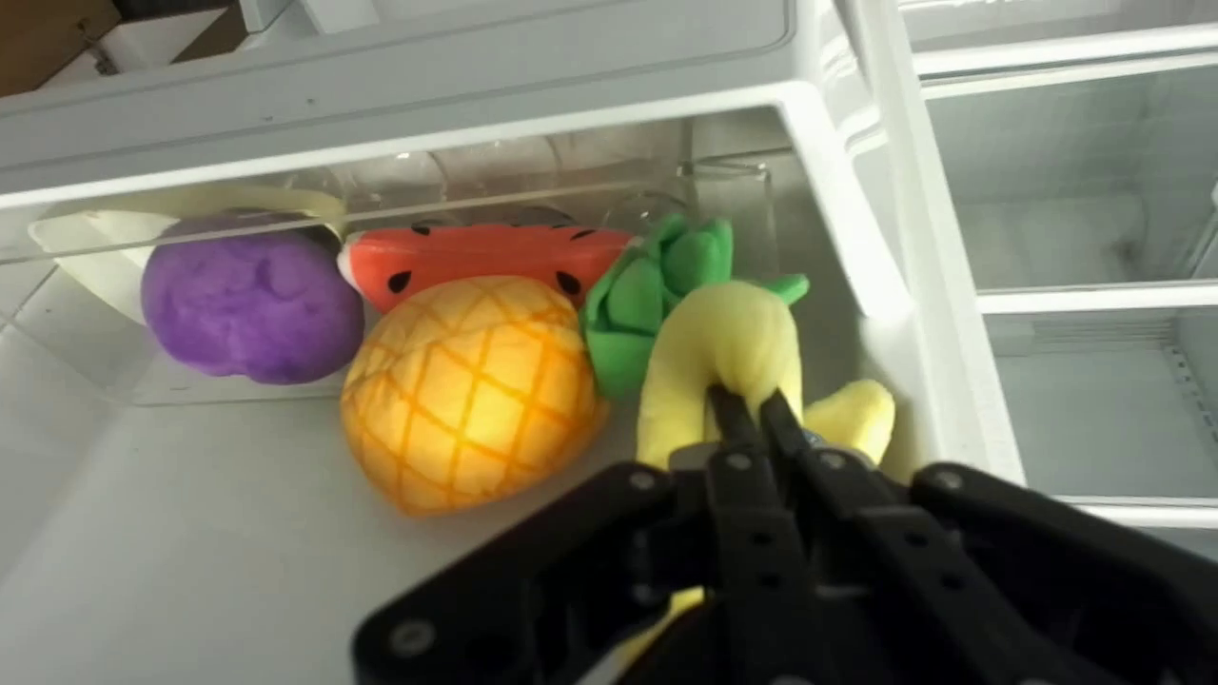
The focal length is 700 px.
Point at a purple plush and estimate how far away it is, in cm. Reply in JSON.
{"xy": [251, 303], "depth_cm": 27.4}
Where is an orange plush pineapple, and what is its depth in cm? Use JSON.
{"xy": [471, 402], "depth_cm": 22.7}
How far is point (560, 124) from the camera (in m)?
0.195
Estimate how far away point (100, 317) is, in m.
0.381
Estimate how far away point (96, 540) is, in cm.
35.8
